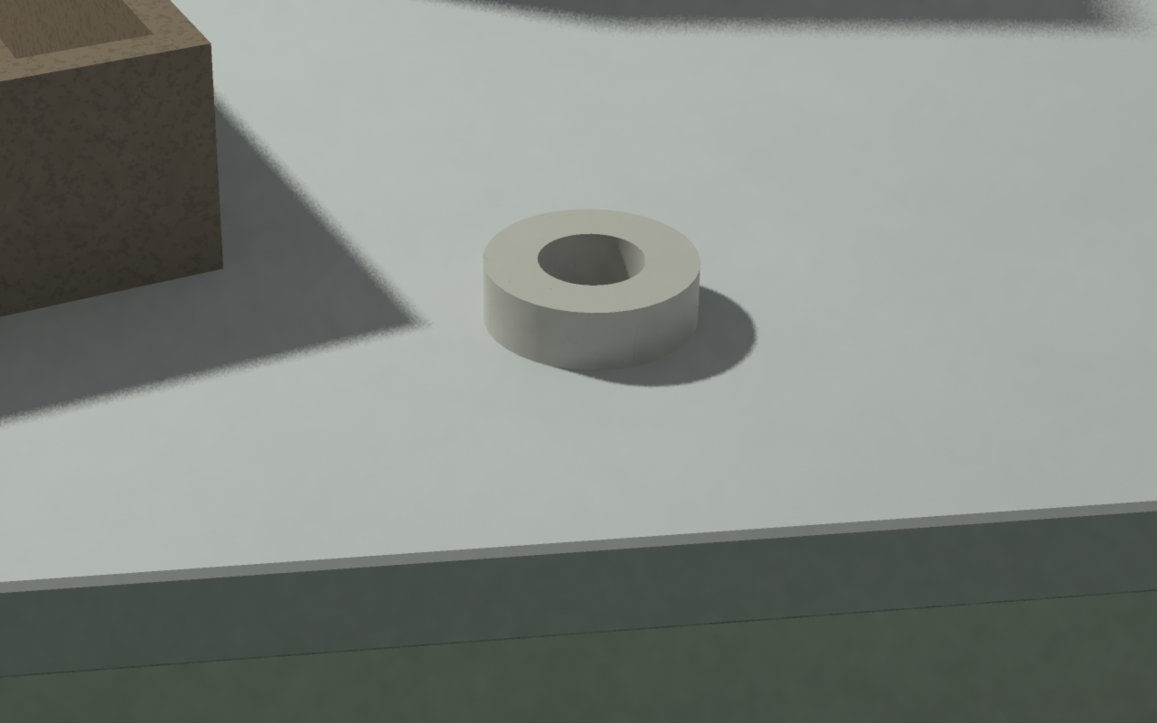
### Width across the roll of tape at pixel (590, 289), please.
6.3 cm

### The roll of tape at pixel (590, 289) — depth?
79.2 cm

